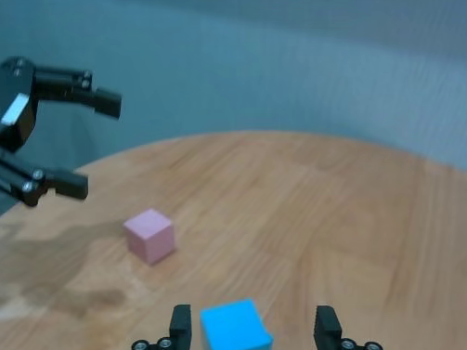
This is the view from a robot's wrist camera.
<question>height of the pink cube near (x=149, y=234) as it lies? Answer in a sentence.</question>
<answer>It's 3.1 centimetres tall.</answer>
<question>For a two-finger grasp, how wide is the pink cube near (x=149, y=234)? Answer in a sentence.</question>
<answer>It's about 4.1 centimetres across.</answer>
